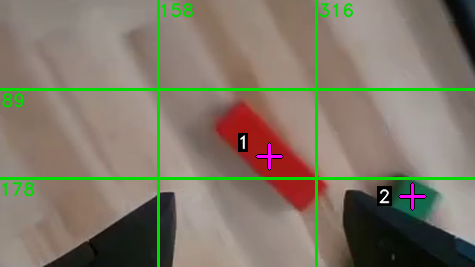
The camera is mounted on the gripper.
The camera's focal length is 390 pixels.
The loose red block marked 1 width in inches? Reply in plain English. Around 1.0 in across.
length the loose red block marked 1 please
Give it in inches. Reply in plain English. It measures roughly 3.0 in.
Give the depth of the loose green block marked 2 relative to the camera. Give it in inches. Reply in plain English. Around 9.8 in.
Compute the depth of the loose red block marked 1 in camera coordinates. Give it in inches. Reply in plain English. 9.1 in, roughly.
